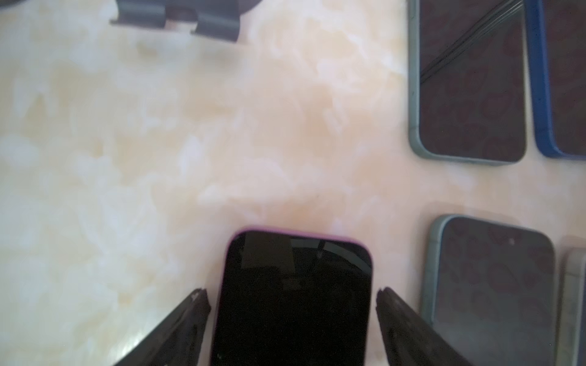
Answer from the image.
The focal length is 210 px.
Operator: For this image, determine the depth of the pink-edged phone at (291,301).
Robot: Around 0.095 m
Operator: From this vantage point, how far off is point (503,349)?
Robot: Around 0.106 m
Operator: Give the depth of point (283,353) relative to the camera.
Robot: Around 0.093 m
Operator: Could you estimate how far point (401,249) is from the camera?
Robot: Around 0.114 m
